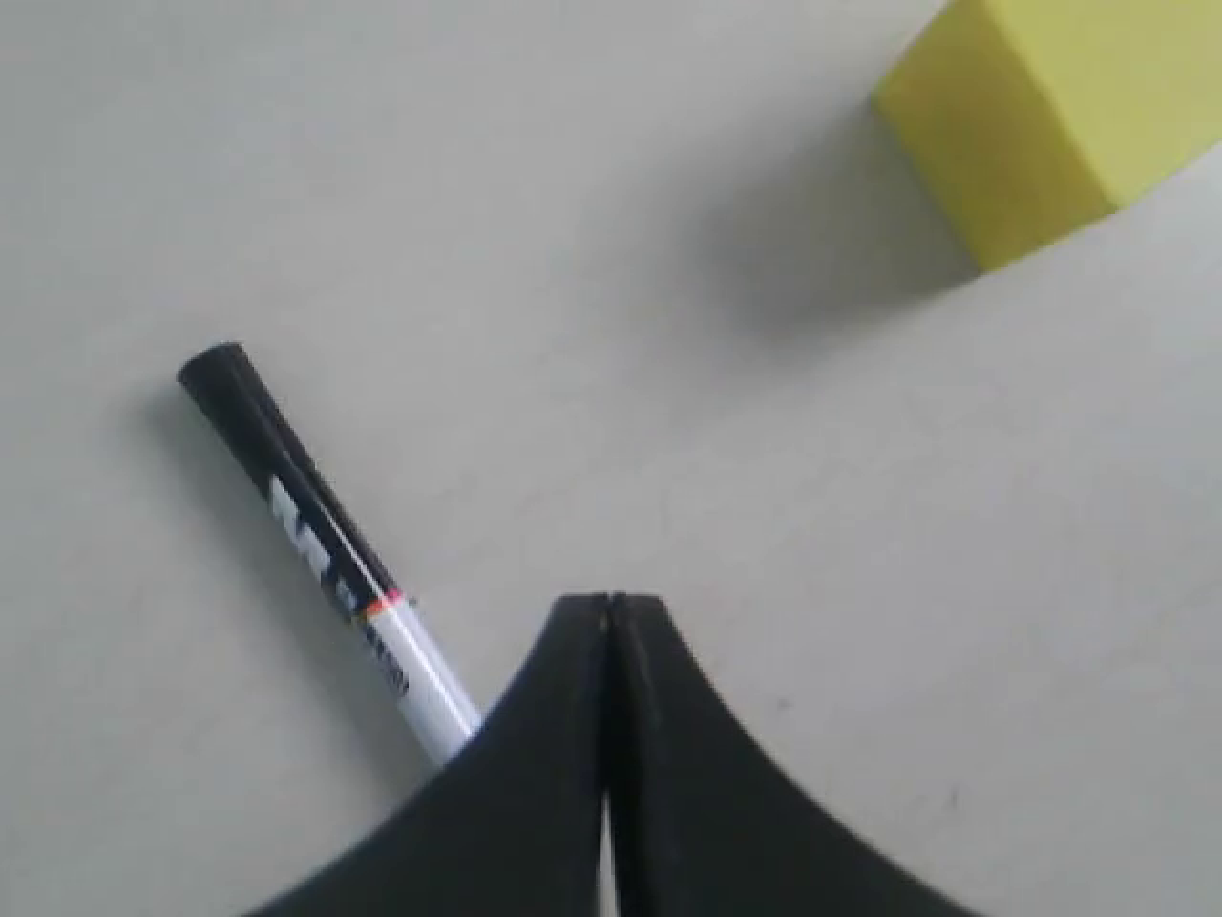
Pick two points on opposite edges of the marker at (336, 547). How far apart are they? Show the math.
Real span ~ 1.4 cm
Edge pixels: (310, 565), (360, 532)
Span in the image = sqrt((360 - 310)**2 + (565 - 532)**2) = 60 px
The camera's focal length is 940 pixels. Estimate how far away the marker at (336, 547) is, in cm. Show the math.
Depth = focal length * real span / span in the image = 940 * 1.4 / 60 = 21.9 cm
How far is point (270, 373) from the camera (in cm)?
24.3
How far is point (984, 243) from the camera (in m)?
0.254
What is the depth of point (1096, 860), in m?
0.253
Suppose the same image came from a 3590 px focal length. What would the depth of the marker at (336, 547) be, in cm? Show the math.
Depth = focal length * real span / span in the image = 3590 * 1.4 / 60 = 83.8 cm
